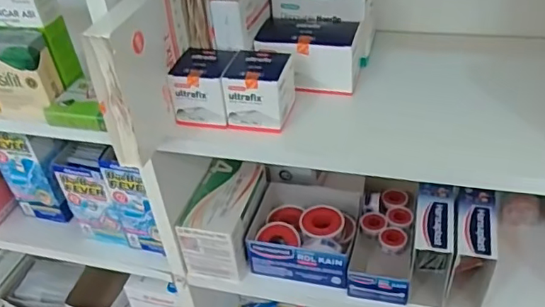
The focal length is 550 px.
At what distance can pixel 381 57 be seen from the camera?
61.1cm

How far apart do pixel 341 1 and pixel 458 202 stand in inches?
10.05

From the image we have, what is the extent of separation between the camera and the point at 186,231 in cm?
63.3

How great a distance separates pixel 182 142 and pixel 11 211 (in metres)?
0.376

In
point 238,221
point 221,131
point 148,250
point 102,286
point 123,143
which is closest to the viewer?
point 123,143

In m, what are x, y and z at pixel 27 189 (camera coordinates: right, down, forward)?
(-0.338, 0.049, 0.753)

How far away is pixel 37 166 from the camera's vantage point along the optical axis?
0.710 m

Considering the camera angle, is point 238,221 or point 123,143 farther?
point 238,221

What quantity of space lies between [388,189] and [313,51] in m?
0.261

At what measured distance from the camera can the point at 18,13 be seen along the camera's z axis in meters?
0.549

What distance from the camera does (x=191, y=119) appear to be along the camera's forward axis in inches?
21.80

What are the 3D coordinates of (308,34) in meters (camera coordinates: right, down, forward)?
(0.037, -0.122, 0.561)

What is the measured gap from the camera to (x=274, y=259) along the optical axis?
0.643m

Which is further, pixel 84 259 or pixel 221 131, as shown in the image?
pixel 84 259

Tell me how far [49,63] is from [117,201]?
18.4 cm

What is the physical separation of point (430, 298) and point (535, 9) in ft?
1.163

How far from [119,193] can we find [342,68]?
305 mm

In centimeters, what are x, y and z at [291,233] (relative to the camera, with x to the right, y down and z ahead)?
(2.4, 9.9, 67.2)

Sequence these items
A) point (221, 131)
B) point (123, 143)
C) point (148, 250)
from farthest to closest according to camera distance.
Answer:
point (148, 250)
point (221, 131)
point (123, 143)

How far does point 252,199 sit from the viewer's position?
0.672 meters

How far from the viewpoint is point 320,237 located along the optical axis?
2.133 feet

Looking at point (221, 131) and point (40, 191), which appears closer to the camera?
point (221, 131)

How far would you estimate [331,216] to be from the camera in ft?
2.220
